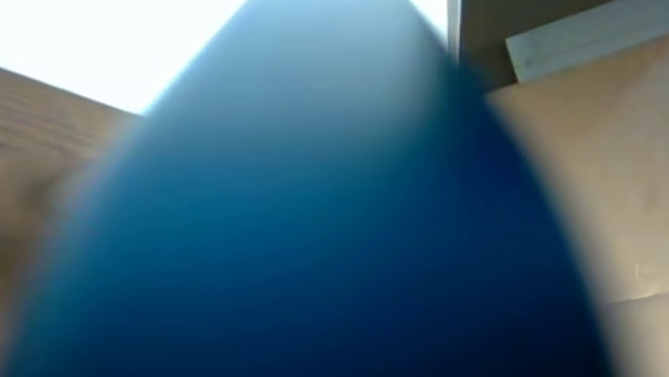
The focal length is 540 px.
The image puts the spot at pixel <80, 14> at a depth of thirty-eight centimetres.
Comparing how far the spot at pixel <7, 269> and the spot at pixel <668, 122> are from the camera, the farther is the spot at pixel <668, 122>.
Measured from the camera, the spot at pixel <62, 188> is forty-four centimetres away.
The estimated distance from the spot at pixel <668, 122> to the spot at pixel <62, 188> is eighty-nine centimetres.
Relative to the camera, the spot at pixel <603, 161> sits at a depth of ninety-one centimetres.
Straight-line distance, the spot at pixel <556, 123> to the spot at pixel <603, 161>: ten centimetres.
